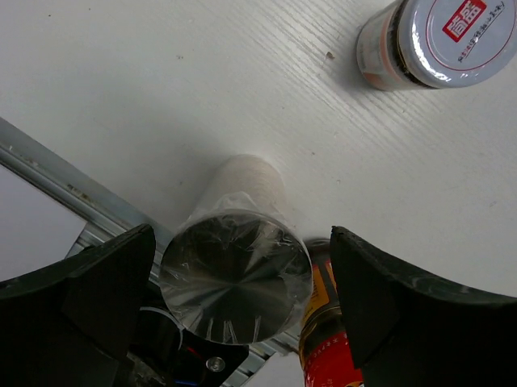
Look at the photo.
Input: Where's the small white-lidded jar at (421, 43) relative to the claw, left or right?
Output: Right.
Input: What advance is still needed to bring the fingertips level with the small white-lidded jar at (421, 43)?
Output: Roughly 8.3 cm.
